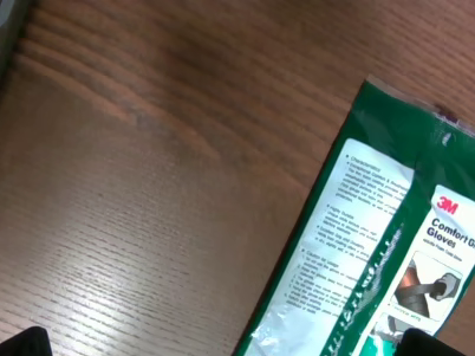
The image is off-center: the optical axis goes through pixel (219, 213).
Please provide the camera-relative position of the long green pack as an (x, y, z) triple in millimeters, using the convention x right, y up, z forward. [131, 17, 252]
